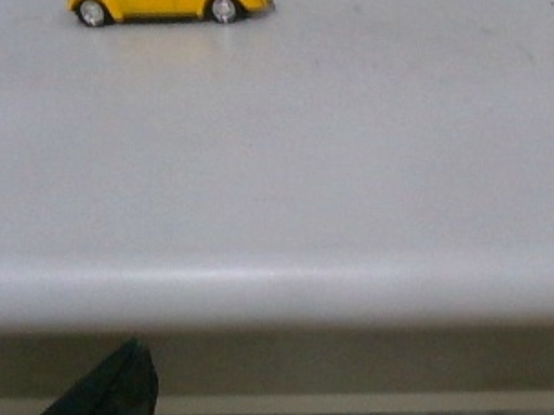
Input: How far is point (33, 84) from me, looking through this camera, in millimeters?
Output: 413 millimeters
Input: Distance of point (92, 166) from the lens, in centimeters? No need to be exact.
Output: 33 centimeters
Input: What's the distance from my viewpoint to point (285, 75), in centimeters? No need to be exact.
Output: 40 centimeters
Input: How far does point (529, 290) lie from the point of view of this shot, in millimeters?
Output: 237 millimeters
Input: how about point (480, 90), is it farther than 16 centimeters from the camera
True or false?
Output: true
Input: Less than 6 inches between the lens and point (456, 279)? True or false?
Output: false
